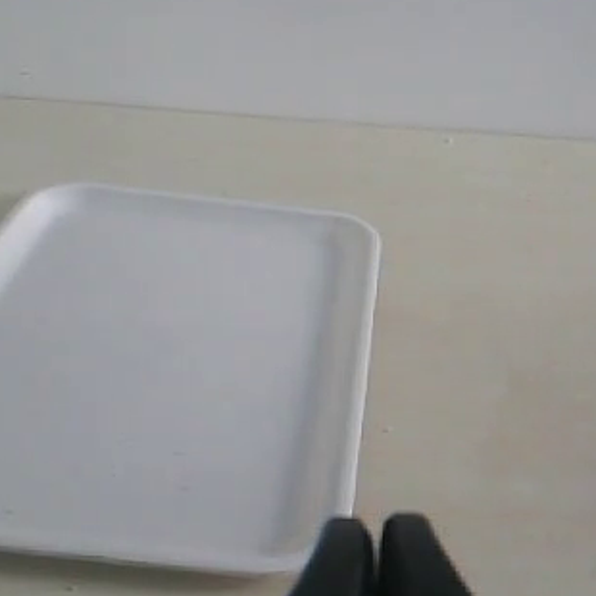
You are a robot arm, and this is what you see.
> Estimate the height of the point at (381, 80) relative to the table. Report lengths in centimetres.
It's 3.1 cm up.
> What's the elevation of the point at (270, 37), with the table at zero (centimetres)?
Its height is 5.5 cm.
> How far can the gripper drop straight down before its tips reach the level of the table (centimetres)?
The tips are 17.3 cm up.
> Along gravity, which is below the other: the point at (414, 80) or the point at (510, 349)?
The point at (510, 349) is lower.
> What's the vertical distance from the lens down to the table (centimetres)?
It's 26.8 cm up.
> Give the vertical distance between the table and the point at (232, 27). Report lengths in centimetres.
Its height is 5.9 cm.
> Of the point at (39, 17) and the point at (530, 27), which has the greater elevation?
The point at (530, 27) is higher.
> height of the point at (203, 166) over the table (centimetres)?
Its height is 0.0 cm.
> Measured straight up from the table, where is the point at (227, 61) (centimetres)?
It's 3.6 cm up.
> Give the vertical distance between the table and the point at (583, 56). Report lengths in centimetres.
It's 6.0 cm up.
